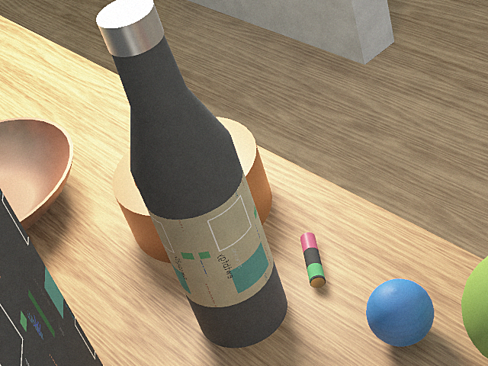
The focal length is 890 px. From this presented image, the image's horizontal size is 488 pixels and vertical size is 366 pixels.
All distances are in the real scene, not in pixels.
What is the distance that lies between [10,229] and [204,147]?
0.373 feet

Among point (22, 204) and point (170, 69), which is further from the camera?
point (22, 204)

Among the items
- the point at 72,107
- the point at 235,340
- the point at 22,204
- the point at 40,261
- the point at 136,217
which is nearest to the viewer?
the point at 40,261

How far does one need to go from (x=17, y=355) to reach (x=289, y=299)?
207mm

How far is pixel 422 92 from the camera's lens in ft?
6.555

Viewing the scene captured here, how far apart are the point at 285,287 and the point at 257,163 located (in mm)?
93

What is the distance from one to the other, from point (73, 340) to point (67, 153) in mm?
233

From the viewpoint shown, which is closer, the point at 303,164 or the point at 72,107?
the point at 72,107

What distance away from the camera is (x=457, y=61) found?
6.733 feet

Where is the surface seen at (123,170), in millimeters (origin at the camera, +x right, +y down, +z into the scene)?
(-89, -9, 656)

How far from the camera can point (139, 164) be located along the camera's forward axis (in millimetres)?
482

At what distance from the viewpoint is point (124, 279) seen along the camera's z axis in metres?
0.639

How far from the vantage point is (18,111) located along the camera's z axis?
854 millimetres

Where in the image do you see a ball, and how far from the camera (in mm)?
(399, 312), 507 mm

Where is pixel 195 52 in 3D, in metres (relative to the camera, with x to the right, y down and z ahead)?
(-0.130, -0.349, 2.385)

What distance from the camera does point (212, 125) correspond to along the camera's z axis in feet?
1.582

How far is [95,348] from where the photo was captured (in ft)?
1.954

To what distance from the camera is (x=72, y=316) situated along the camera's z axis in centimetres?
54.5
